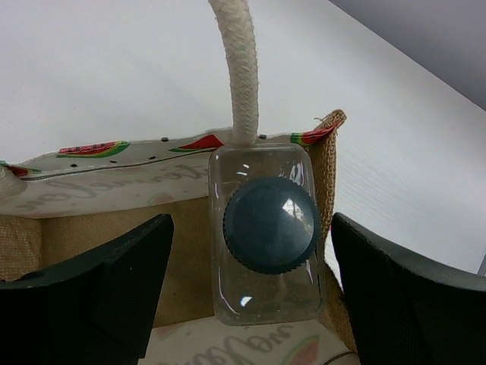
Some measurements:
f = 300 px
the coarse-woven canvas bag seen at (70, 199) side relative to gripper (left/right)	left
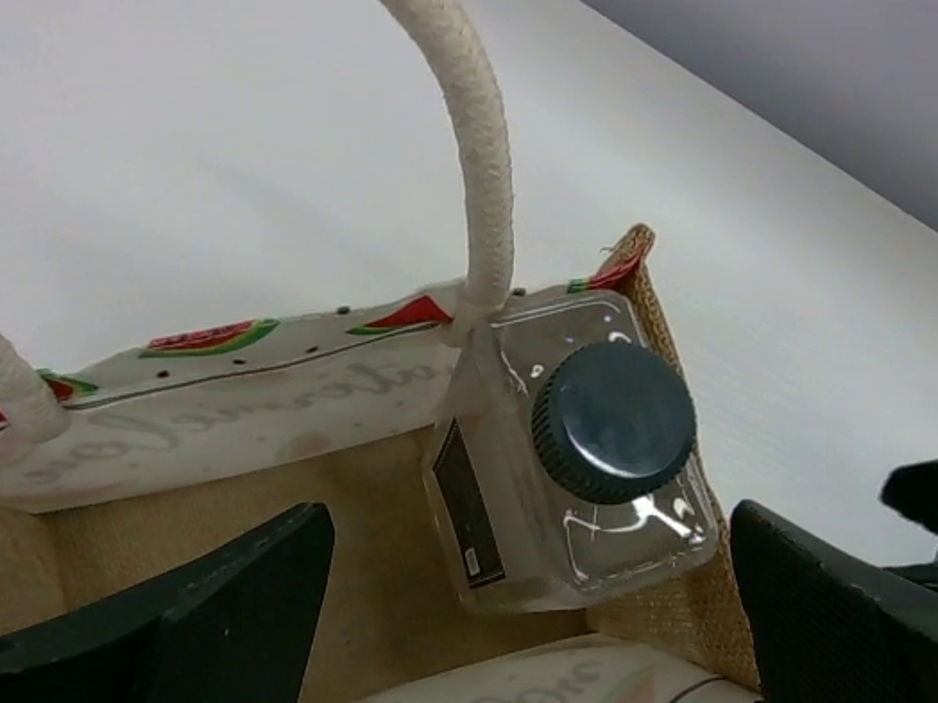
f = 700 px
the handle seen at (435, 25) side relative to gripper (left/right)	left
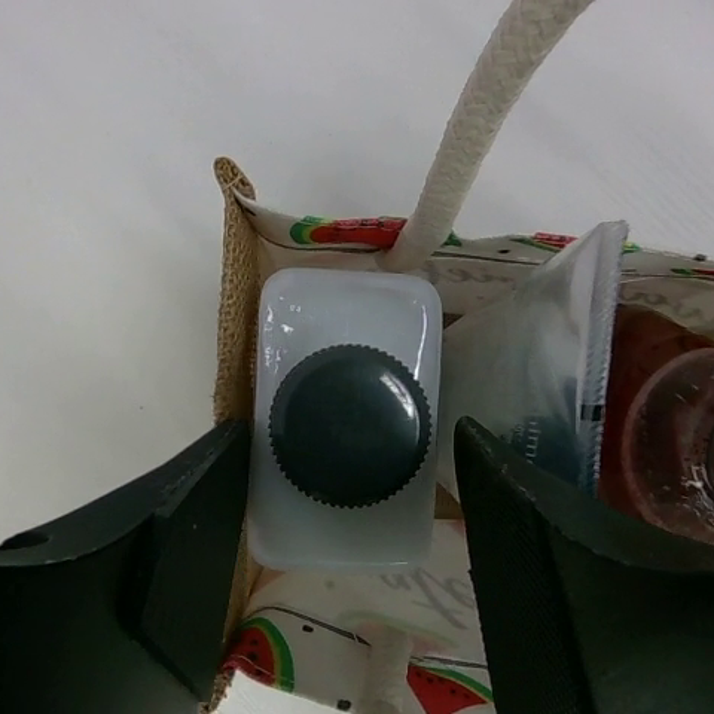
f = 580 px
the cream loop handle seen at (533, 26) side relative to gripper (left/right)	right
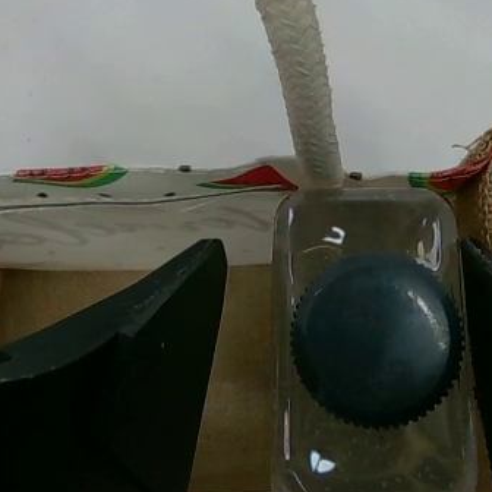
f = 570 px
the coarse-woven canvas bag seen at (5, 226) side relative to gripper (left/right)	left
